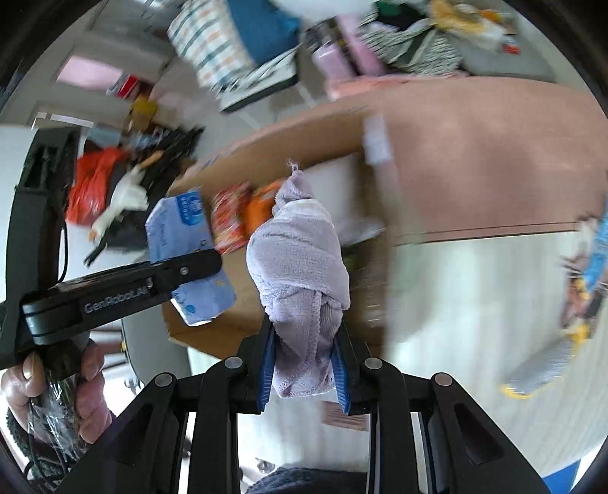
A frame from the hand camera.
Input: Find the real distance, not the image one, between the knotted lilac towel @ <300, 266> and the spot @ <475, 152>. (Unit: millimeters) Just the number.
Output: 279
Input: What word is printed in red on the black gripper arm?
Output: GenRobot
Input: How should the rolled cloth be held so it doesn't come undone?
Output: Grip it gently but firmly around the wrapped middle so the folds stay tight.
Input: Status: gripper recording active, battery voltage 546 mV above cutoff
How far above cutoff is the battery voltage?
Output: 546 mV
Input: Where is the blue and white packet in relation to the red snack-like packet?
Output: The blue and white packet is next to the red one, on its left.
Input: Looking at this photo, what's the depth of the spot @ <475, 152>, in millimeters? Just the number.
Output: 210
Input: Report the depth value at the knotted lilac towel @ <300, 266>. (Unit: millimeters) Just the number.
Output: 97
